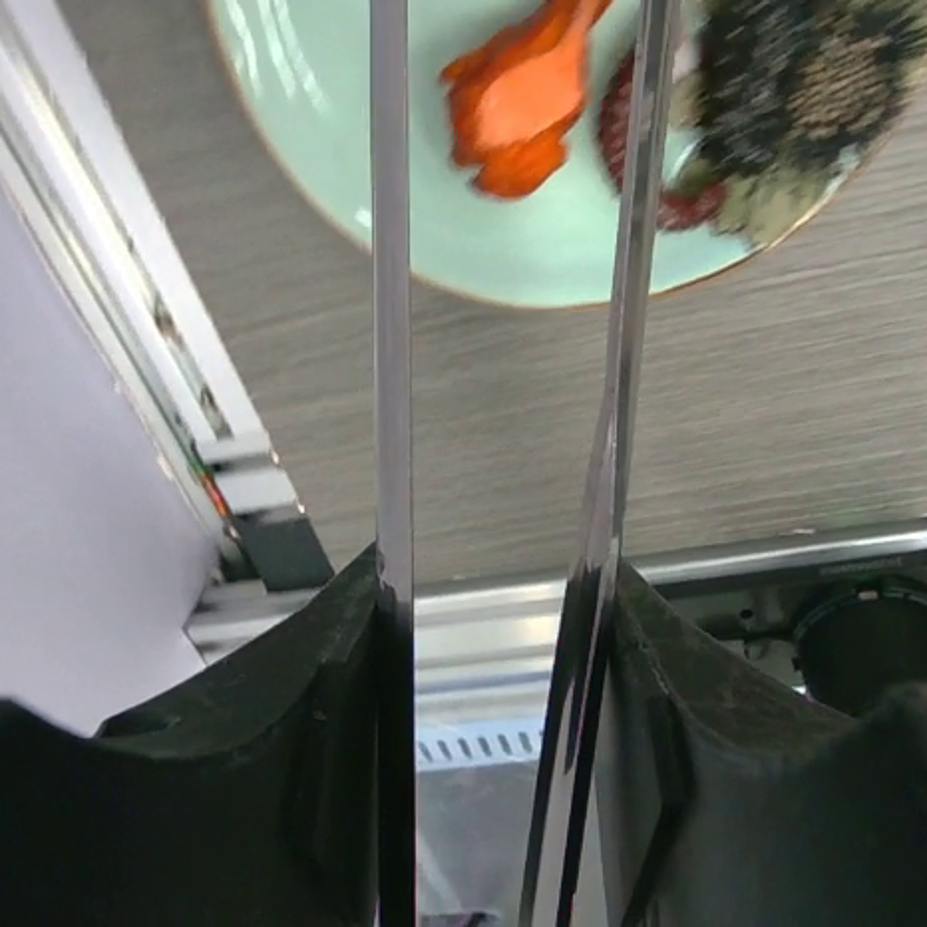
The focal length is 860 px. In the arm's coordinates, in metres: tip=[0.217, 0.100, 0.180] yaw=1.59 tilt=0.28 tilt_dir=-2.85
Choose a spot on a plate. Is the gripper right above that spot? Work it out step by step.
Plate: pixel (514, 251)
Going straight down, the gripper lands at: (533, 247)
Gap right in the picture: about -0.006 m
Gap up in the picture: about -0.002 m
Picture right, in the arm's axes = (cos(yaw), sin(yaw)) = (cos(1.59), sin(1.59)) = (-0.019, 1.000)
Picture up, in the arm's axes = (-sin(yaw), cos(yaw)) = (-1.000, -0.019)
Move = gap right * picture right + gap up * picture up = -0.006 * (-0.019, 1.000) + (-0.002) * (-1.000, -0.019) = (0.002, -0.006) m
New position = tip + move = (0.217, 0.100) + (0.002, -0.006) = (0.219, 0.094) m
Distance to move = sqrt(0.002^2 + (-0.006)^2) = 0.006 m
Lined up (within 0.02 m)? 0.006 < 0.02, so yes
